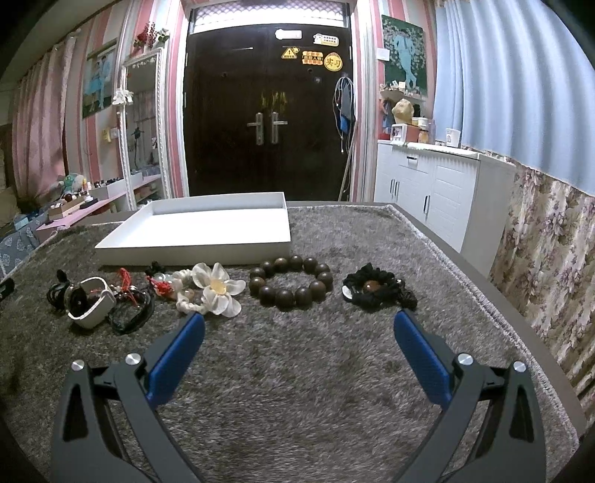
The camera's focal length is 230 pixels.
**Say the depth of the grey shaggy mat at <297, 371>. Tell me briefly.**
It's roughly 16.4 centimeters from the lens.

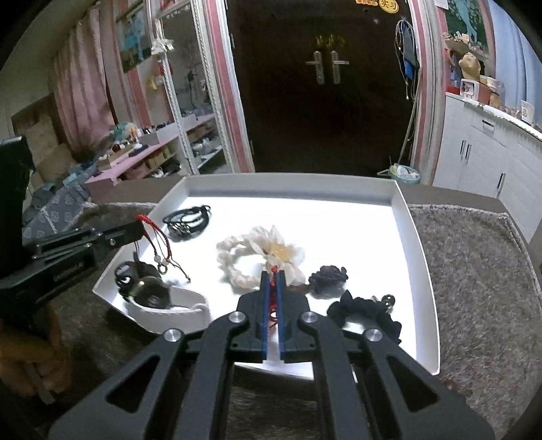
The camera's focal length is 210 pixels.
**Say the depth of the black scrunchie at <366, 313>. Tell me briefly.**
It's roughly 14.4 centimeters from the lens.

